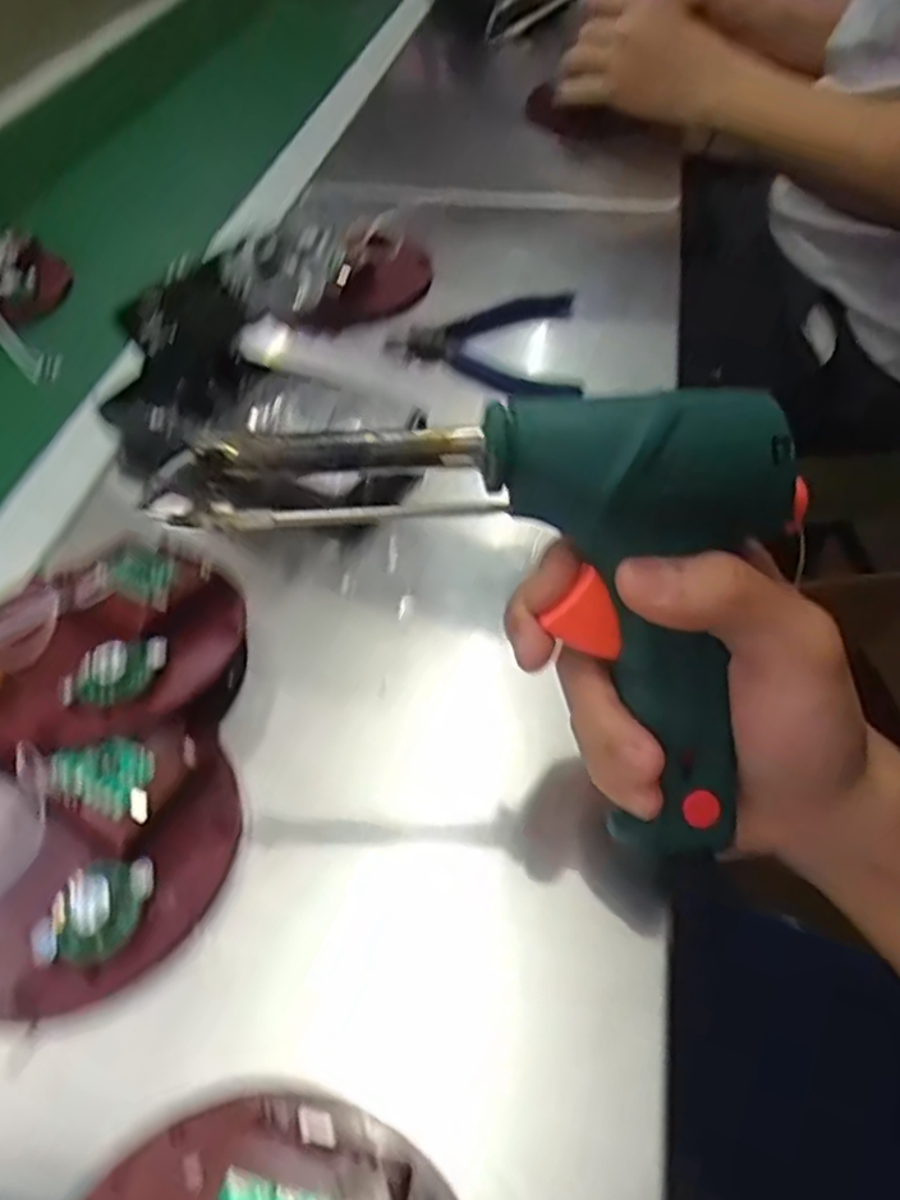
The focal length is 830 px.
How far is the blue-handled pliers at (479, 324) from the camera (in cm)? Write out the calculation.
Edge pixels: (385, 344), (582, 393)
Real size across the view ≈ 12.1 cm
Size in the image = √((582 - 385)² + (393 - 344)²) = 203 px
Depth = focal length · real size / size in the image = 830 · 12.1 / 203 = 49.5 cm
